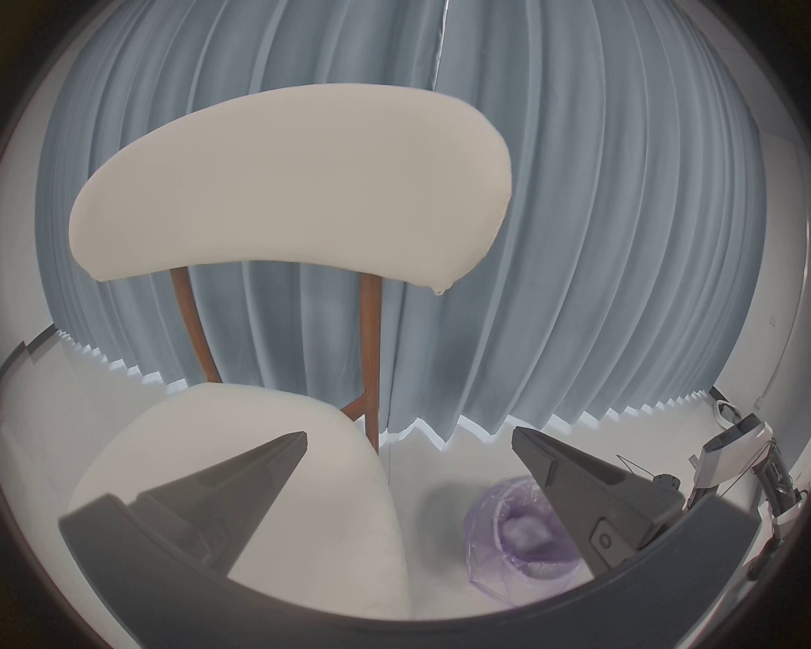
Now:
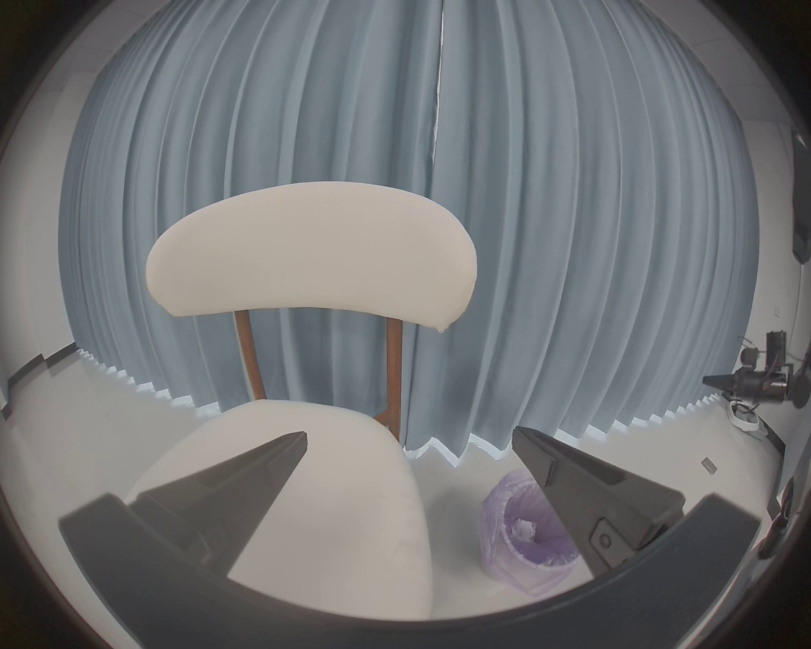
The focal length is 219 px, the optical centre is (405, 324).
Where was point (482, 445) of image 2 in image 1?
[471, 428]
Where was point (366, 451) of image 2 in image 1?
[327, 460]
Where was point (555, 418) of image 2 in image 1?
[552, 403]
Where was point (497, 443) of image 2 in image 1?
[488, 427]
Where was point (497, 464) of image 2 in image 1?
[486, 448]
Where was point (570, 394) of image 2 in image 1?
[570, 378]
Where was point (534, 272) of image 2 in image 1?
[547, 236]
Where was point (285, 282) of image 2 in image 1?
[220, 224]
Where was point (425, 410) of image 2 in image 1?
[410, 390]
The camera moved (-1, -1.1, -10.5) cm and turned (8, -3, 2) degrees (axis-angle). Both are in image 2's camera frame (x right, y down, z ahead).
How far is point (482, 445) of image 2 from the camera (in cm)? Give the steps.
Same point in image 1: (471, 428)
Lens distortion: too large to triangulate
Depth ≈ 78.4 cm
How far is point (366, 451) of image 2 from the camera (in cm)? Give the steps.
Same point in image 1: (327, 460)
Lens distortion: too large to triangulate
Depth ≈ 29.2 cm
